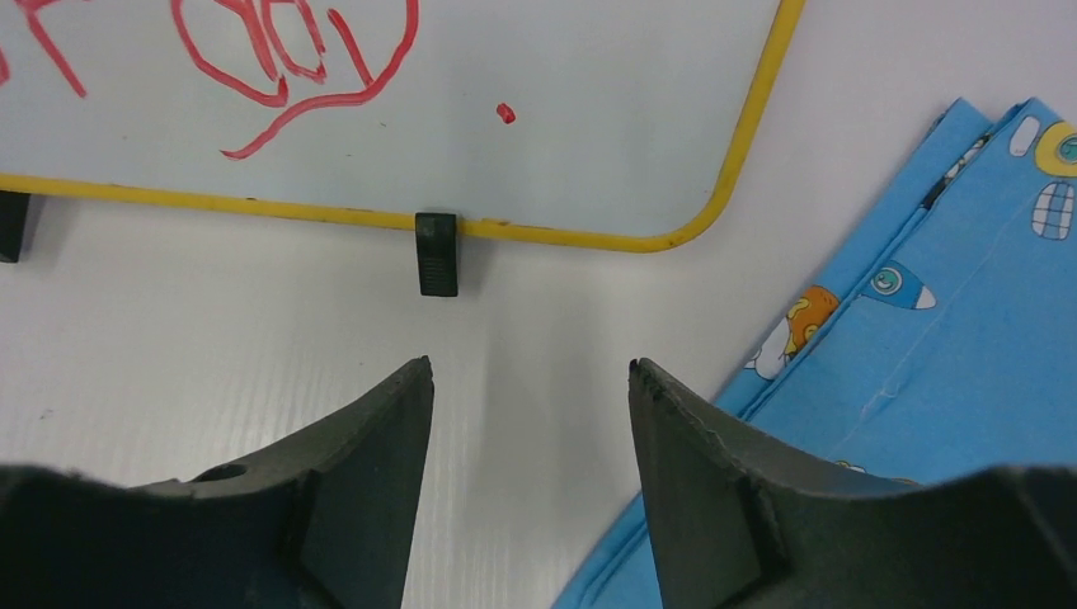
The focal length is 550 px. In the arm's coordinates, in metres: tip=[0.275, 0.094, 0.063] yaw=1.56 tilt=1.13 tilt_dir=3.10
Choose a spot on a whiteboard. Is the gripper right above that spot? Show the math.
Whiteboard: at (536, 117)
Where the gripper would land: (520, 387)
Offset right in the picture ~ 0.001 m
Offset up in the picture ~ 0.071 m
Picture right, in the arm's axes = (cos(yaw), sin(yaw)) = (cos(1.56), sin(1.56)) = (0.011, 1.000)
Picture up, in the arm's axes = (-sin(yaw), cos(yaw)) = (-1.000, 0.011)
Move = offset right * picture right + offset up * picture up = 0.001 * (0.011, 1.000) + 0.071 * (-1.000, 0.011) = (-0.071, 0.002) m
Goal = tip + move = (0.275, 0.094) + (-0.071, 0.002) = (0.204, 0.096) m
Length of the move = sqrt((-0.071)**2 + 0.002**2) = 0.071 m
Lined up (within 0.02 m)? 0.071 >= 0.02, so no
